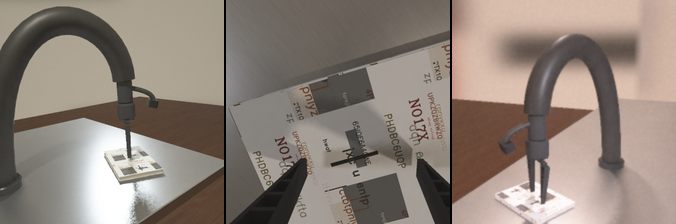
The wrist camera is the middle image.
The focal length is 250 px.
How far is the book at pixel (x=399, y=124) from where the picture was taken?
A) 22.0 centimeters
B) 15.2 centimeters
C) 10.5 centimeters

B

For this image, determine the depth of the surface at (x=366, y=46).
A) 8.8 centimeters
B) 15.5 centimeters

B

How far would I have to move to get from the surface at (x=445, y=147) to the book at pixel (x=399, y=124) in a straight line?
A) 3.4 centimeters
B) 7.3 centimeters

A

From this vantage point, how far off is the surface at (x=248, y=107)?
A) 53.7 centimeters
B) 8.7 centimeters
C) 15.9 centimeters
D) 29.2 centimeters

C

If you measured straight from the surface at (x=351, y=140) to the surface at (x=340, y=168) with a ruler, what would you get?
A) 1.0 centimeters
B) 2.1 centimeters

B

